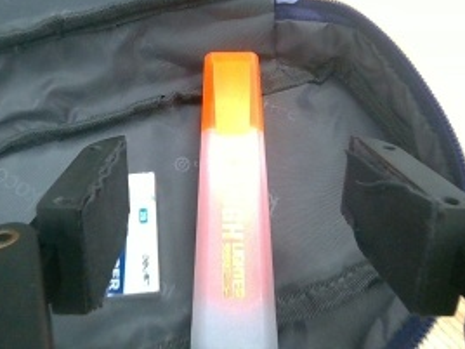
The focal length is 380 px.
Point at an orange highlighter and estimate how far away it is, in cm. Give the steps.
Location: (233, 219)
Opposite edges: (198, 200), (268, 200)
Size in the image = 268 − 198 = 70 px
Actual size ≈ 2.4 cm
Distance from the camera = focal length × actual size ÷ size in the image = 380 × 2.4 ÷ 70 = 13.0 cm
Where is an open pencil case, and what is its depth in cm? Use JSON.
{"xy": [96, 44], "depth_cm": 15.9}
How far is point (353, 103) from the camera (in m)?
0.17
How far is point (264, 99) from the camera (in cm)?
17.2
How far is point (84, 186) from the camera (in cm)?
7.5
